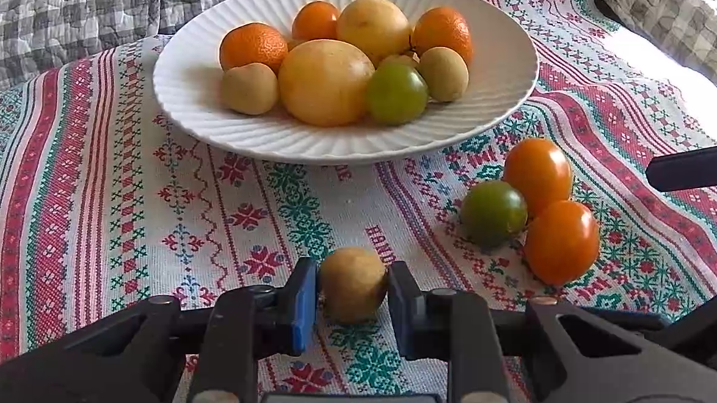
| the green tomato located at x=493, y=212 physical width | 1 in |
| farther item, the small tan round fruit located at x=353, y=284 vs the ribbed white plate located at x=194, y=108 | the ribbed white plate |
| depth order the striped embroidered cloth located at x=78, y=176 vs the green tomato located at x=493, y=212 - farther | the striped embroidered cloth |
